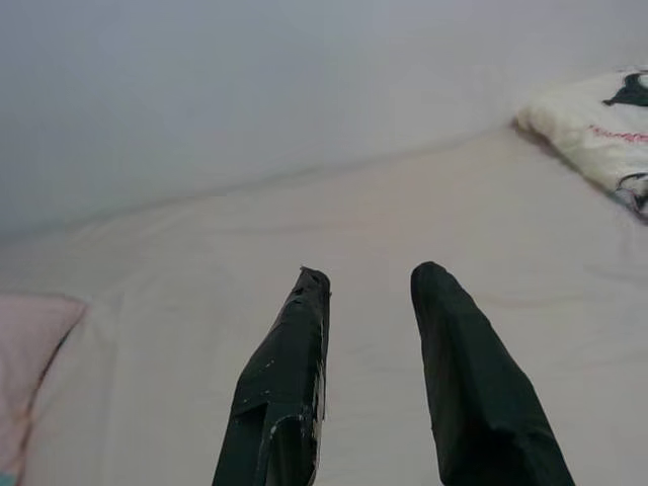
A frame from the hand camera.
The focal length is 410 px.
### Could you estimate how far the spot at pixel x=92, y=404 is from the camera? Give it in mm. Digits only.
525

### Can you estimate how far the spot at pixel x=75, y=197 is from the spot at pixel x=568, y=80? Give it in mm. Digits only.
1060

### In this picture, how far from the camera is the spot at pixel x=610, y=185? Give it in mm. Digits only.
698

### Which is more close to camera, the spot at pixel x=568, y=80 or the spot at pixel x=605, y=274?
spot at pixel x=605, y=274

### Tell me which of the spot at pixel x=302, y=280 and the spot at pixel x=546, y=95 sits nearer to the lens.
spot at pixel x=302, y=280

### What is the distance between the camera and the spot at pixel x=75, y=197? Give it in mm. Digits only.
820

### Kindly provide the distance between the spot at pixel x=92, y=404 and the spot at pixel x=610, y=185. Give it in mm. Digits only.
856

